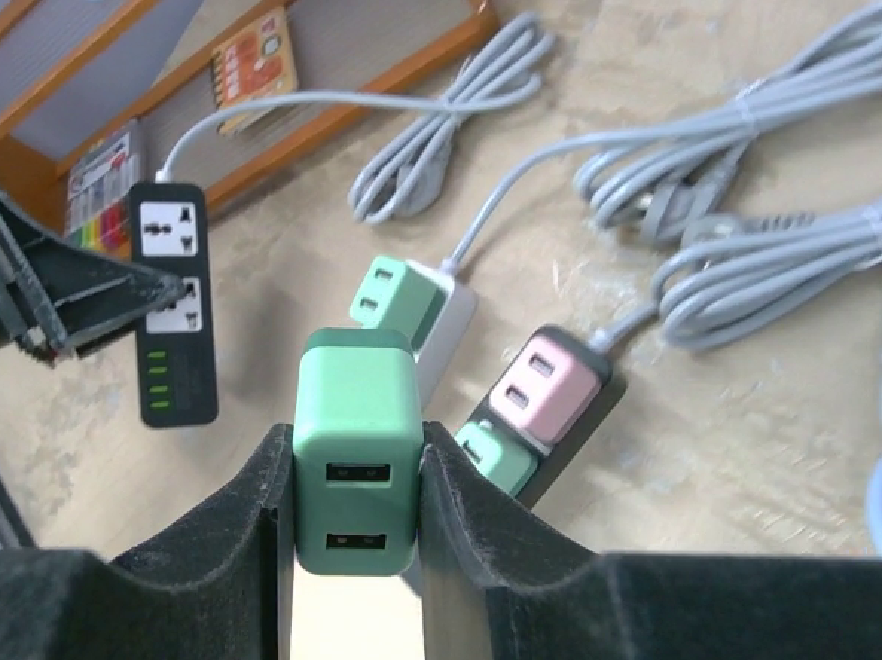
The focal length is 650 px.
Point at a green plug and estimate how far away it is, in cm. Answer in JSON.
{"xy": [357, 412], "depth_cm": 12.7}
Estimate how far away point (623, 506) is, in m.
0.328
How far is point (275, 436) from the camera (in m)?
0.130
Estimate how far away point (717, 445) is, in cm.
31.3
